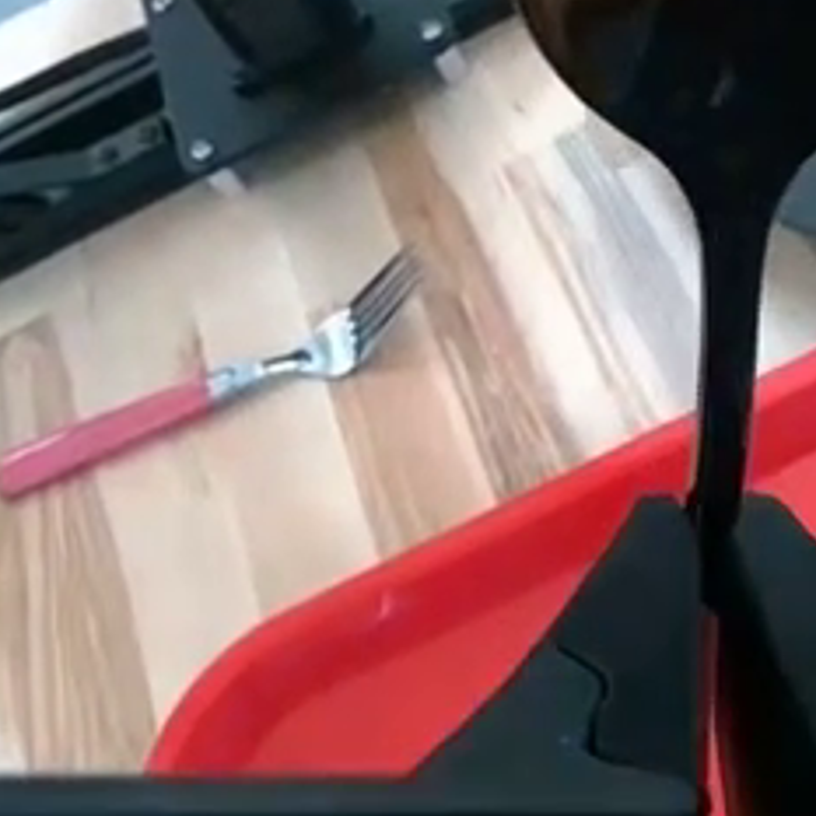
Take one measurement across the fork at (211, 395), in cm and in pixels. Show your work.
Real size: about 17.1 cm
Endpoints: (8, 499), (407, 296)
Apparent size = sqrt((407 - 8)^2 + (499 - 296)^2) = 448 px
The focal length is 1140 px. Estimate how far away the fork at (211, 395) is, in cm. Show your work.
Distance = focal length * real size / apparent size = 1140 * 17.1 / 448 = 43.5 cm
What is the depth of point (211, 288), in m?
0.457
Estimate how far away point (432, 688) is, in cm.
34.6
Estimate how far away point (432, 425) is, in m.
0.396
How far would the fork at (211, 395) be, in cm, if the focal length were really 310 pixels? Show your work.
Distance = focal length * real size / apparent size = 310 * 17.1 / 448 = 11.8 cm
